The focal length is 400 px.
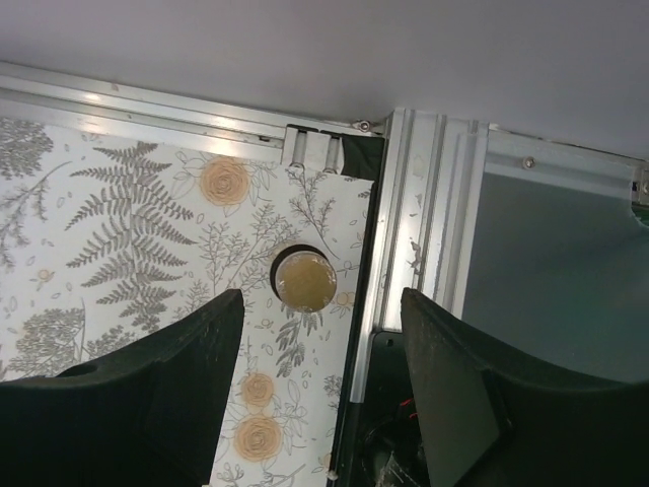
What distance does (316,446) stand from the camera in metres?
0.34

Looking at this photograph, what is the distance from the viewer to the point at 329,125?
0.36 m

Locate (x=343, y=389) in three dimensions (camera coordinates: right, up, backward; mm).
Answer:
(16, -121, -341)

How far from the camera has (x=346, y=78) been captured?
0.971 feet

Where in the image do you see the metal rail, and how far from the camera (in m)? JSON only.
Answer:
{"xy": [406, 223], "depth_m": 0.348}

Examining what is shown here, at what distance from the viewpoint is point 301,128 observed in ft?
1.17

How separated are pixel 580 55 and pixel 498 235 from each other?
0.16 m

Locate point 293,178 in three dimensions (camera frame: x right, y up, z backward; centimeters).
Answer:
(-2.6, 5.9, -33.5)

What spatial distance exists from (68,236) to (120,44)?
6.00 inches

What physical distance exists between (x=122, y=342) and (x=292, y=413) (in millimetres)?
151

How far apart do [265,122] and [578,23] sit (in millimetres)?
239

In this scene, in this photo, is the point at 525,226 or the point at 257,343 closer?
the point at 257,343

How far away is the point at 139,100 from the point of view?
0.34m

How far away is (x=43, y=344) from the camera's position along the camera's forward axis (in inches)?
12.31

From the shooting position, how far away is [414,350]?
0.418 feet

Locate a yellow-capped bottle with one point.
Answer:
[304,282]

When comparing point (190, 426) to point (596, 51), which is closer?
point (190, 426)

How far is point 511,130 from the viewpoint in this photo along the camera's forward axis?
0.36 meters

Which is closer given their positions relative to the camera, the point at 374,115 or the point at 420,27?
the point at 420,27
